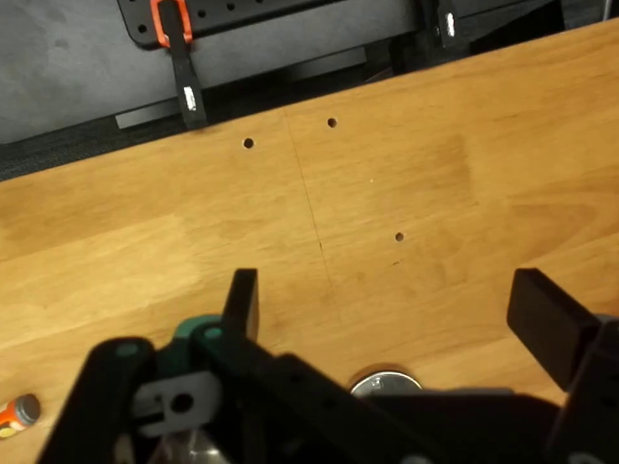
**Find the distance between the small cylinder near [4, 422] and the camera. (in cm)**
42

**Please determine how far apart the small cylinder near [4, 422] and point [530, 357] are. (in cm)**
52

**Estimate depth: point [530, 357]. (in cm)**
52

**What's the straight distance from point [454, 236] over to point [549, 71] in cm?**
19

